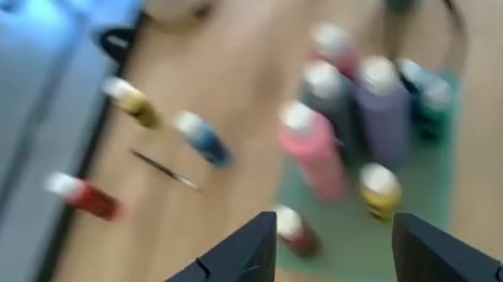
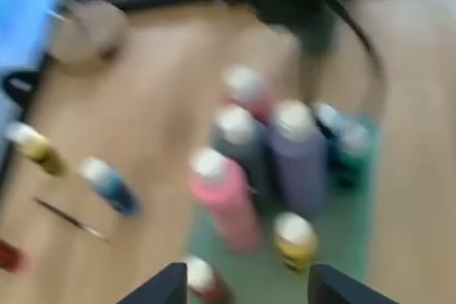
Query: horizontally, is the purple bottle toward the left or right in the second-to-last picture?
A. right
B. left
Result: A. right
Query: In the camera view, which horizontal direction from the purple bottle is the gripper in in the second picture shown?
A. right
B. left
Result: B. left
